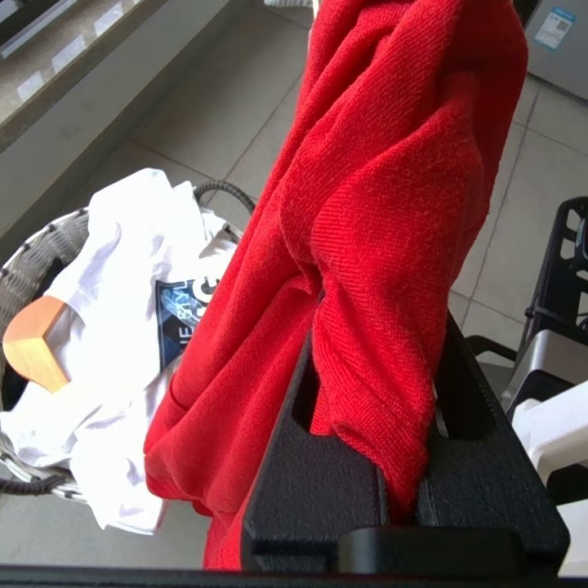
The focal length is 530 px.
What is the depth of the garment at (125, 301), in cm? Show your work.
Actual size ≈ 38.9 cm
Edge pixels: (76, 478), (162, 172)
Apparent size = √((162 - 76)² + (478 - 172)²) = 318 px
Distance = focal length · actual size / apparent size = 530 · 38.9 / 318 = 64.8 cm
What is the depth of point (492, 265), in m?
1.184
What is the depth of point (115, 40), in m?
0.965
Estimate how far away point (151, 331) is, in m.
0.612
